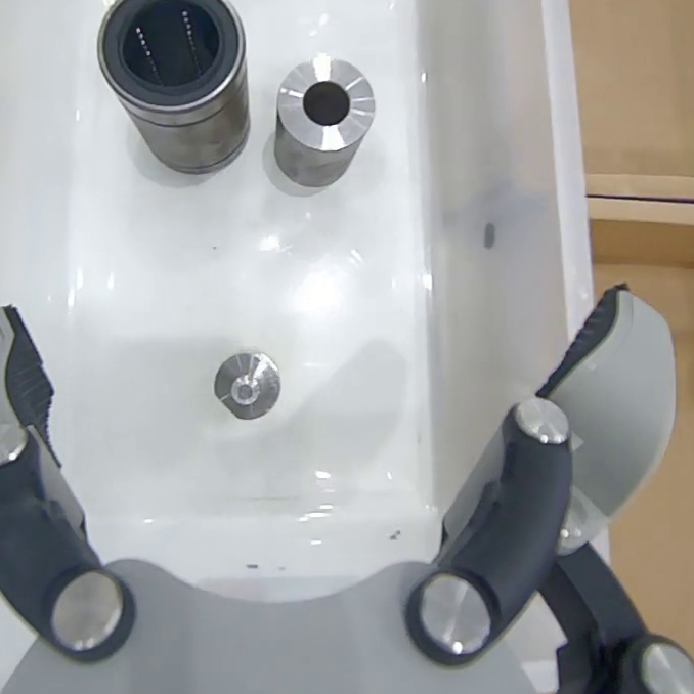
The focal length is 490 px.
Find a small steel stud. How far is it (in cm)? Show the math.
Position in the image: (248, 385)
Edge pixels: (224, 406), (273, 362)
Apparent size = √((273 − 224)² + (406 − 362)²) = 66 px
True size ≈ 2.4 cm
Depth = focal length × true size / apparent size = 490 × 2.4 / 66 = 17.8 cm
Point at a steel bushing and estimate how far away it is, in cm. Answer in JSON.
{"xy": [323, 120], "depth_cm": 19.5}
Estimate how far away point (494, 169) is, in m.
0.181
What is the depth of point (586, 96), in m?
0.246
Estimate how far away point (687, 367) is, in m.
0.234
